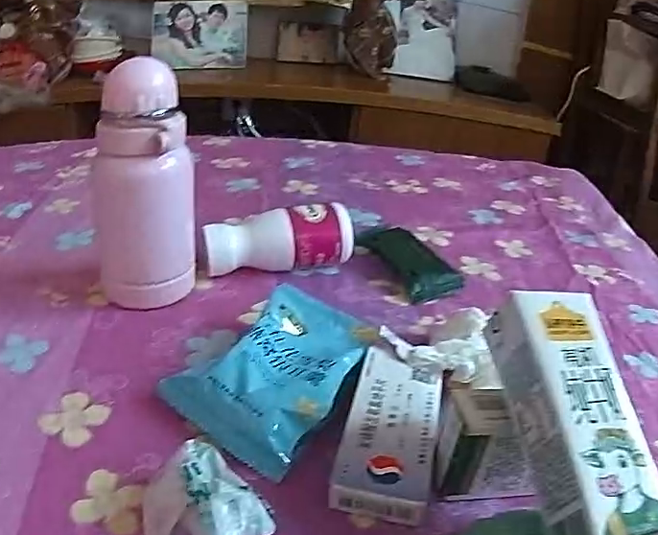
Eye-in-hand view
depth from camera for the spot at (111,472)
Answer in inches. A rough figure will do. 10 in
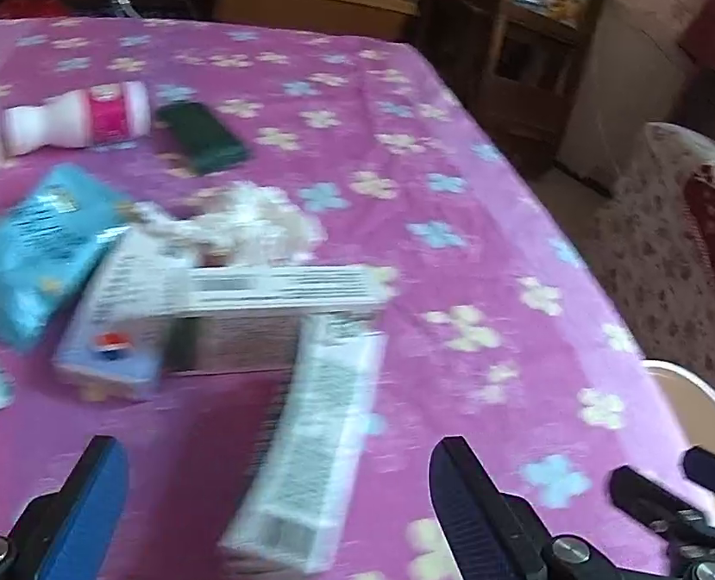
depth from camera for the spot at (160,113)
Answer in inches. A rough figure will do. 16 in
